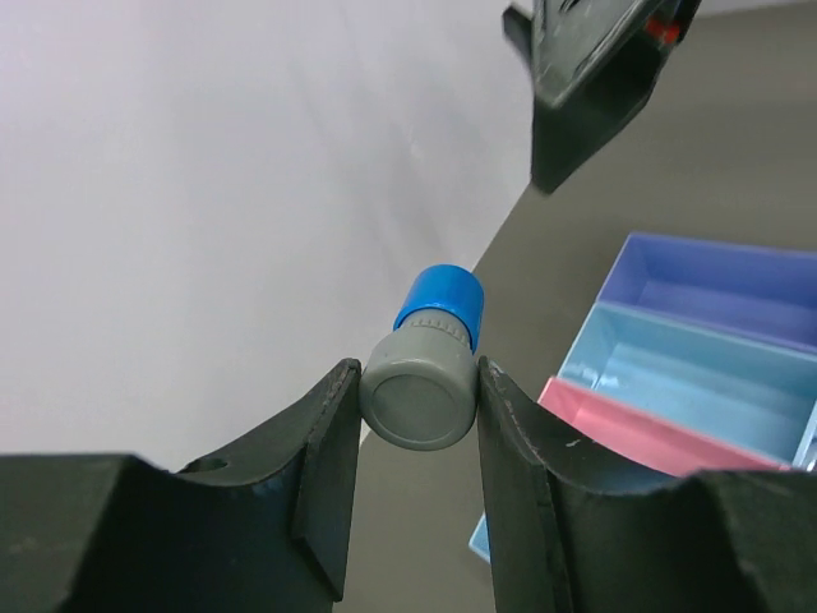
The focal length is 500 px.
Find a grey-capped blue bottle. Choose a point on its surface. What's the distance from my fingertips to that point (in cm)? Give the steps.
Where the fingertips would meet: at (418, 371), depth ~ 14.9 cm
Grey-capped blue bottle: at (418, 383), depth ~ 12.8 cm
Forward = object depth - fingertip depth = 12.8 - 14.9 = -2.1 cm
Right of the fingertips ~ 0.0 cm
Down from the fingertips ~ 0.0 cm
Straight-line distance = sqrt(forward**2 + right**2 + down**2) = sqrt((-2.1)**2 + 0.0**2 + 0.0**2) = 2.1 cm
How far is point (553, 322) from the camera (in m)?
0.521
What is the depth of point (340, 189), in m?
0.477
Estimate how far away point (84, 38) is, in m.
0.324
